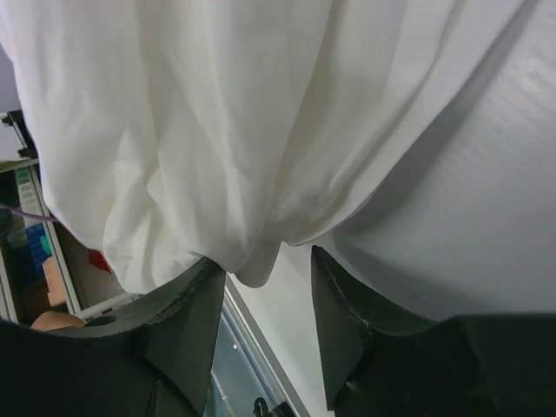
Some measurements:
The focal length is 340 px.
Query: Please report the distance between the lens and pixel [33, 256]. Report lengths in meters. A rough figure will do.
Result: 2.36 m.
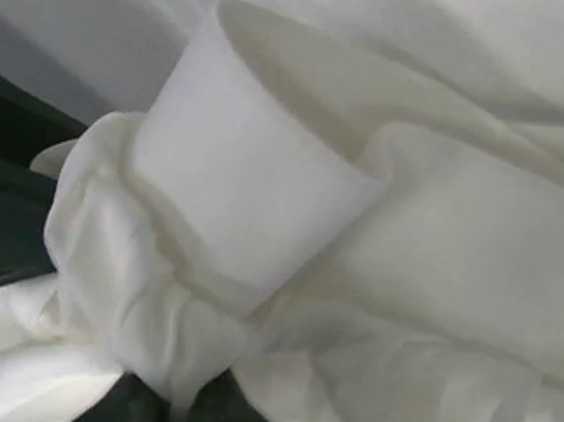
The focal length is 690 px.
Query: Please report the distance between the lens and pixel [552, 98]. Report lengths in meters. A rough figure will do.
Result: 0.15 m.
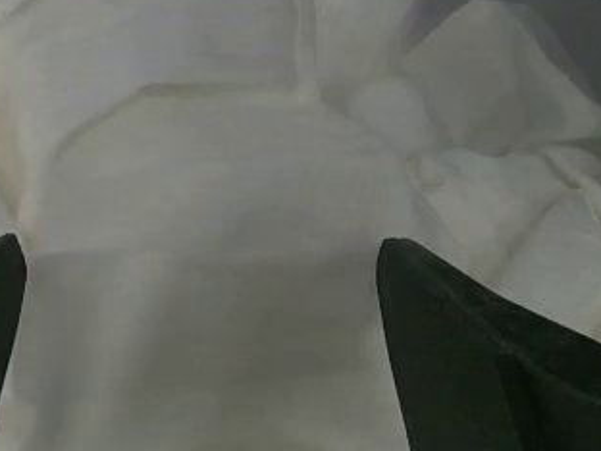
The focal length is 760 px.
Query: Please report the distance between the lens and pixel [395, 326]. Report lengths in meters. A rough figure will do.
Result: 0.14 m.
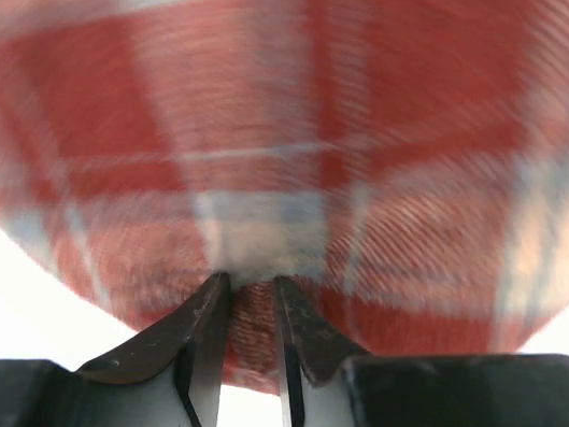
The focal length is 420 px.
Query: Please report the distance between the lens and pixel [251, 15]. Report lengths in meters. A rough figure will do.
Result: 0.10 m.
